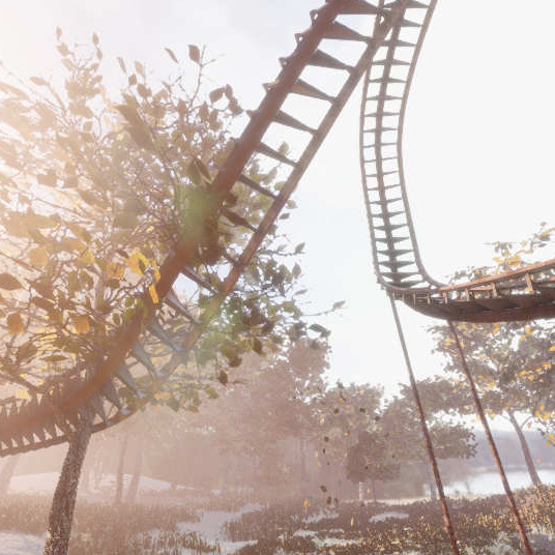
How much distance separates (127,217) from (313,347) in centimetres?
1072

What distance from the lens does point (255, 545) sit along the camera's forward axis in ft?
88.5

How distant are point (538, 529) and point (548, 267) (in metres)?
34.1

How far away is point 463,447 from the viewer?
57.7m

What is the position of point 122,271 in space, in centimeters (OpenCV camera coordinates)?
(-389, -17, 817)

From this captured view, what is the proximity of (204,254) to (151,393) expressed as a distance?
4312mm

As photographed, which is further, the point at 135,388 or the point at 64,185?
the point at 135,388

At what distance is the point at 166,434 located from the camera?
79237mm

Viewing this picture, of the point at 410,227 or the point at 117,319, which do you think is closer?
the point at 117,319

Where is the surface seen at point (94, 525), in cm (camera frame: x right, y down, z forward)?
(-1692, 2269, 3148)

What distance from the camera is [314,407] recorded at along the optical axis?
57.6m

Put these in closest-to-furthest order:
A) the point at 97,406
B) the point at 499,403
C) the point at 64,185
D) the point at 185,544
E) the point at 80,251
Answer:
the point at 80,251
the point at 64,185
the point at 97,406
the point at 185,544
the point at 499,403

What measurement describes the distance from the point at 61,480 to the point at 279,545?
24518 millimetres

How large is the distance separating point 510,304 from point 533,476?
6350 cm

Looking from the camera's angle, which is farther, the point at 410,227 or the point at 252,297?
the point at 410,227

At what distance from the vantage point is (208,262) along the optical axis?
28.5 ft

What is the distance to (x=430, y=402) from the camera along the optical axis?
61.4 meters

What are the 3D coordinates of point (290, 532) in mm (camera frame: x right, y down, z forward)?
(1097, 23574, 32408)

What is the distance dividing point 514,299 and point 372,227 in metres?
10.6

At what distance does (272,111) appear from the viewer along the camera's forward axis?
762 cm

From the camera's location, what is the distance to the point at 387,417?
63.5 m

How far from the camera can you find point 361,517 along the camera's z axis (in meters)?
40.1

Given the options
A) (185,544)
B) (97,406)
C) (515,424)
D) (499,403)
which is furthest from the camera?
(515,424)
